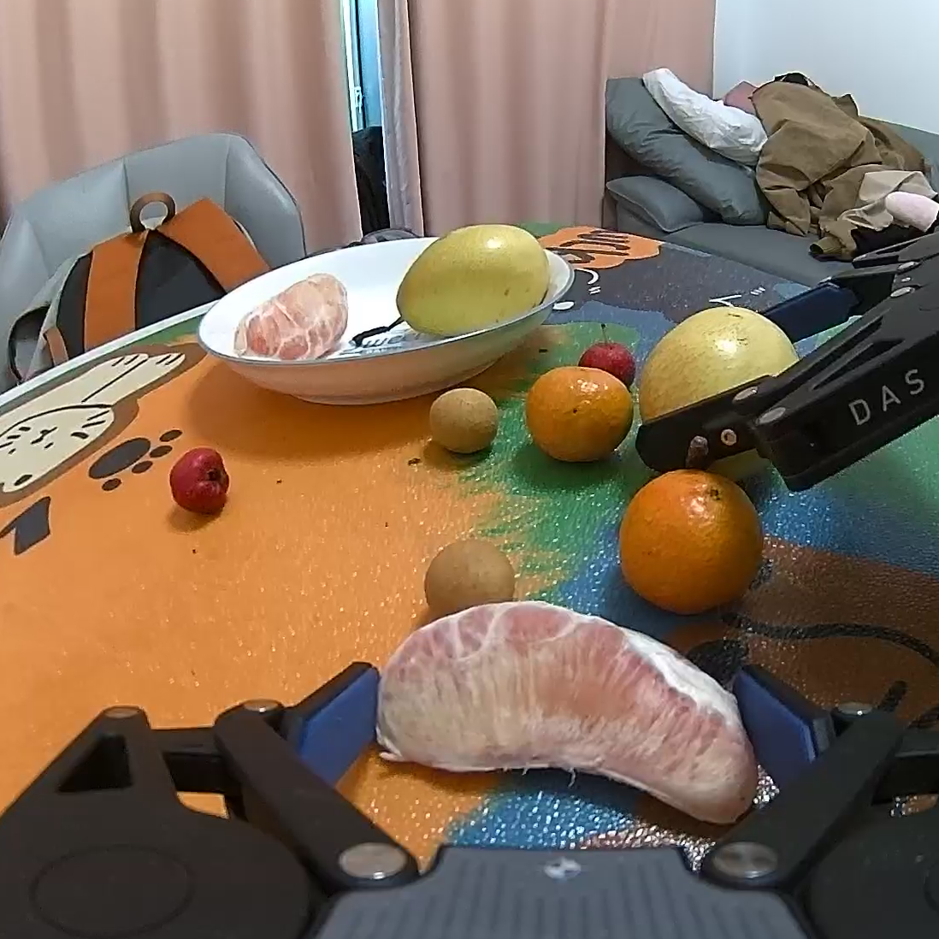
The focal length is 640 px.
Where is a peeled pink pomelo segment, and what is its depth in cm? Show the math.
Position in the image: (568, 723)
Edge pixels: (561, 768), (591, 616)
Size in the image = √((591 − 561)² + (768 − 616)²) = 155 px
Physical size ≈ 3.4 cm
Distance = focal length × physical size ÷ size in the image = 640 × 3.4 ÷ 155 = 14.0 cm
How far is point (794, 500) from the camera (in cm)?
22.6
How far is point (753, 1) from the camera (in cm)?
184.4
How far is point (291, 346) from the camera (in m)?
0.29
